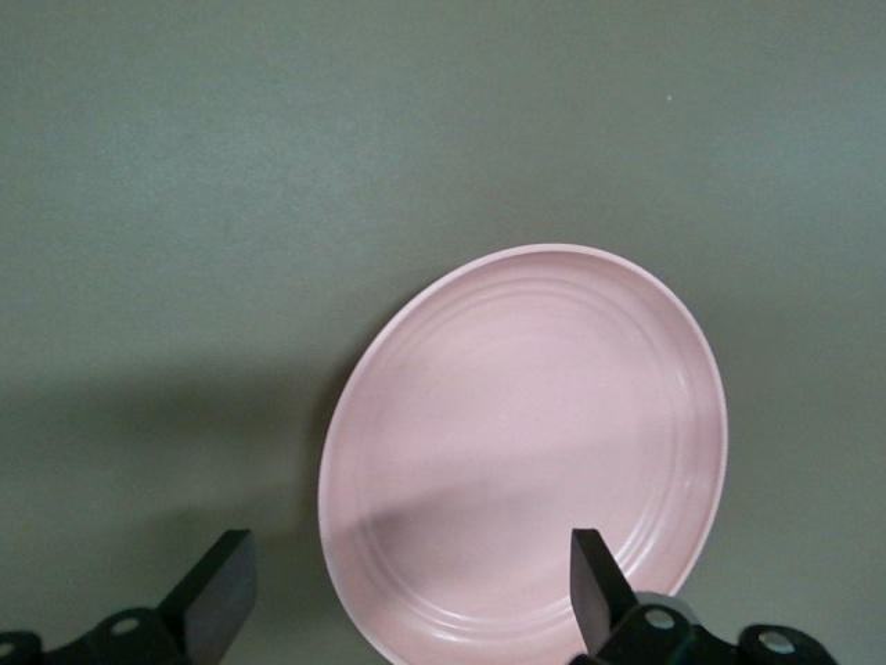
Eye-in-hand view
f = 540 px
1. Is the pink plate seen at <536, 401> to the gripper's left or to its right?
Right
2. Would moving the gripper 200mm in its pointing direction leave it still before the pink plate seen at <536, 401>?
No
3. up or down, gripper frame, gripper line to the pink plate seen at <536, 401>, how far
Up 25mm
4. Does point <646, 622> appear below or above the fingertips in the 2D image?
Below
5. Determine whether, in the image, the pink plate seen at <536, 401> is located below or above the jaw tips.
Above
